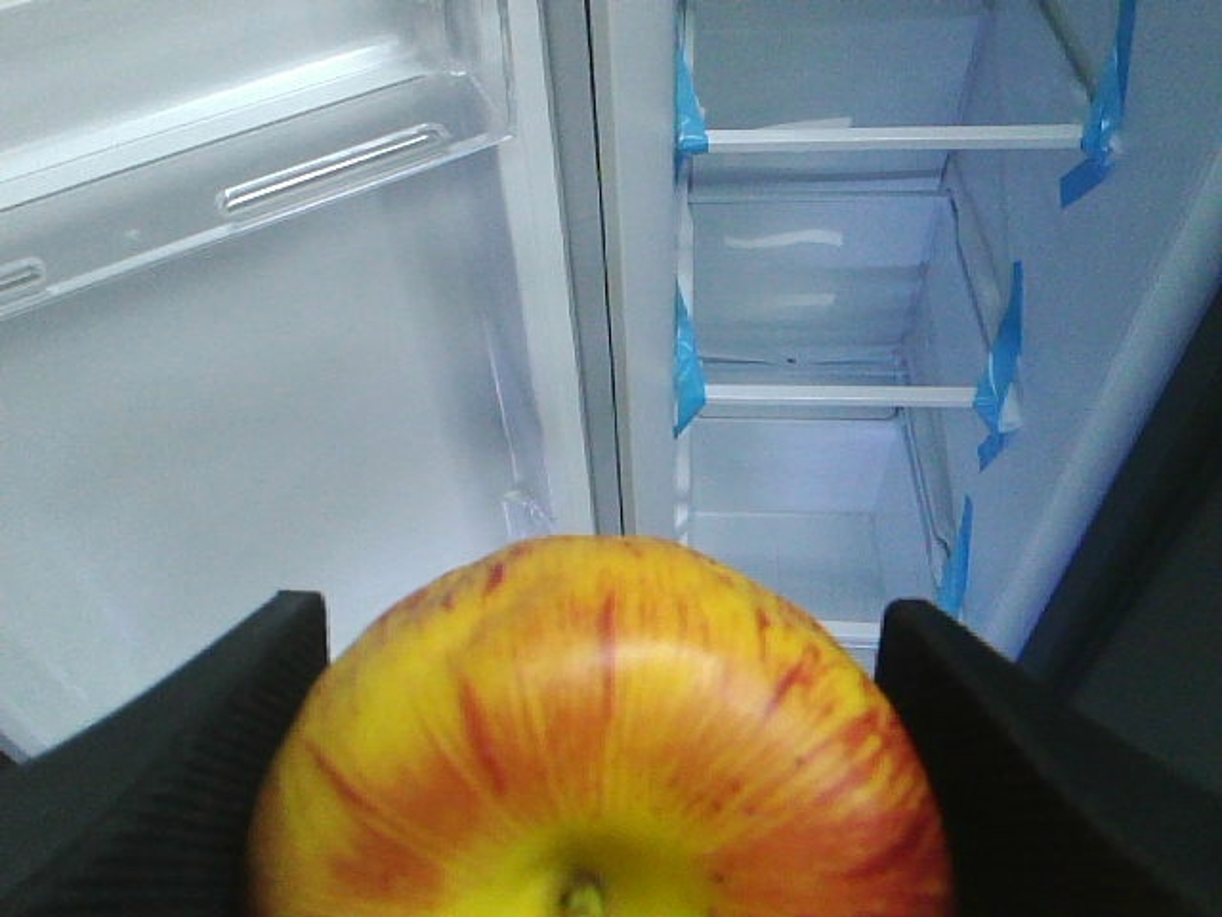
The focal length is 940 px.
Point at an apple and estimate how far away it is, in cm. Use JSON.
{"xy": [592, 726], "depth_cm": 8.3}
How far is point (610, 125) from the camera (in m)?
0.47
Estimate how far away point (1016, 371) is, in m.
0.81
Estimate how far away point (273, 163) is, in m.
0.32
